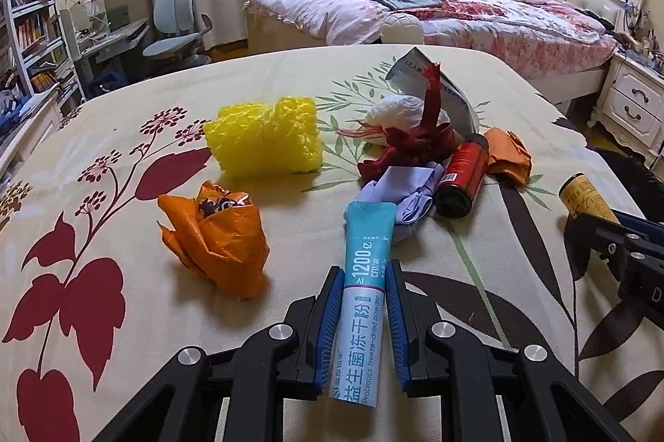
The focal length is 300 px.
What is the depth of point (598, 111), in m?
1.422
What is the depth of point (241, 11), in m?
2.204
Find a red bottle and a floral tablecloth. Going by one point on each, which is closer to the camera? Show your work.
Red bottle: pixel (463, 176), depth ≈ 16.3 cm
Floral tablecloth: pixel (112, 164), depth ≈ 21.5 cm
Depths: 16.3 < 21.5
Closer: red bottle
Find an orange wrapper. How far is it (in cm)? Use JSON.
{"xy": [216, 242], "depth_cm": 11.8}
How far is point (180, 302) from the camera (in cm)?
13.0
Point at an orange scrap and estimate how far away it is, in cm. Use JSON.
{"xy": [509, 153], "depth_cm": 19.5}
